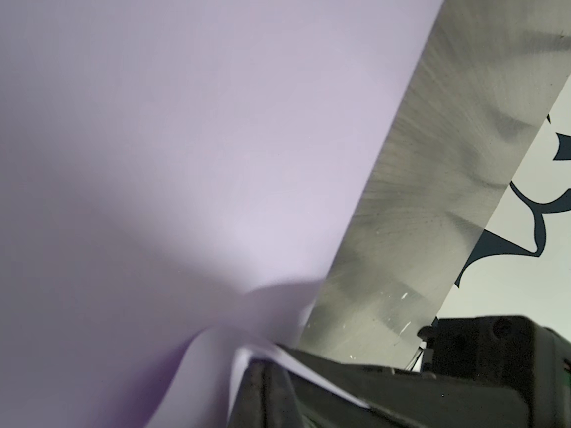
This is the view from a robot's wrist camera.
In its own frame, the gripper should go toward the paper seen at column 112, row 94 by 2.0 centimeters left and 7.9 centimeters up.
